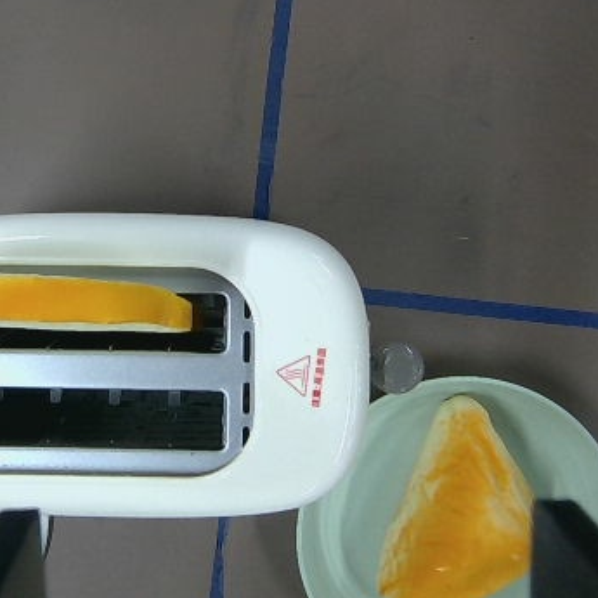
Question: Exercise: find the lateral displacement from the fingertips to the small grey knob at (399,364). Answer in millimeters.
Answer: Right by 68 millimeters

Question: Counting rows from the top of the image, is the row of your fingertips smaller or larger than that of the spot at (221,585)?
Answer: Smaller

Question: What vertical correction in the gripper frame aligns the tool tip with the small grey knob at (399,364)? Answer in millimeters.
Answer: Down by 26 millimeters

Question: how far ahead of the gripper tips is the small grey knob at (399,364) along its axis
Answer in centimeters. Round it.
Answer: 20 centimeters

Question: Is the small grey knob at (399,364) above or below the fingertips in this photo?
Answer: Above

